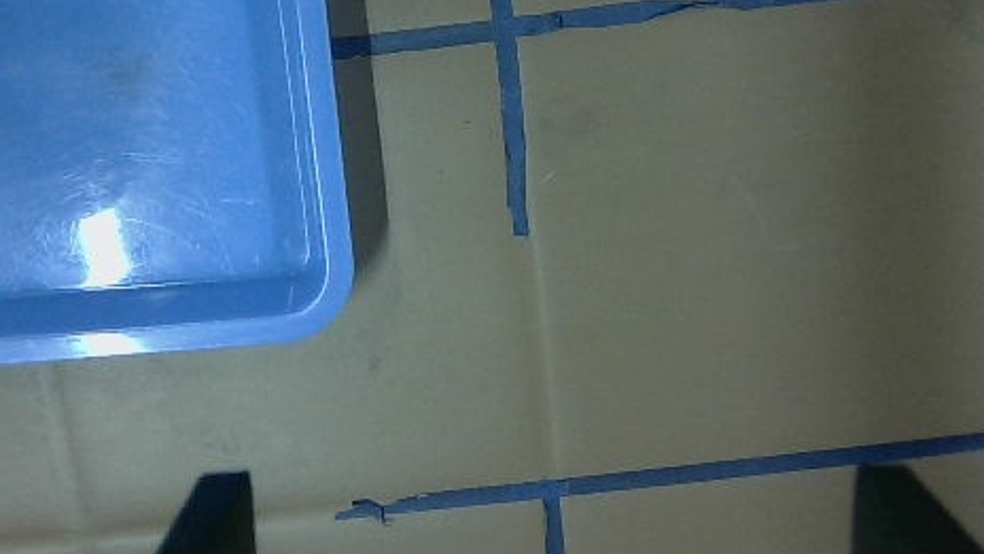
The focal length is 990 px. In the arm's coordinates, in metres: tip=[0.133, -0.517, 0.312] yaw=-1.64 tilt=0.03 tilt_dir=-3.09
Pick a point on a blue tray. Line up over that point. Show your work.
Blue tray: at (319, 52)
Spot straight below the gripper: (499, 160)
Error right in the image ≈ -0.079 m
Error up in the image ≈ 0.057 m
Image right, in the arm's axes = (cos(yaw), sin(yaw)) = (cos(-1.64), sin(-1.64)) = (-0.069, -0.998)
Image up, in the arm's axes = (-sin(yaw), cos(yaw)) = (0.998, -0.069)
Move = error right × image right + error up × image up = -0.079 × (-0.069, -0.998) + 0.057 × (0.998, -0.069) = (0.062, 0.075) m
Target = tip + move = (0.133, -0.517) + (0.062, 0.075) = (0.195, -0.442) m
Distance to move = √(0.062² + 0.075²) = 0.097 m
Lined up to begin with (within 0.02 m)? 0.097 ≥ 0.02, so no
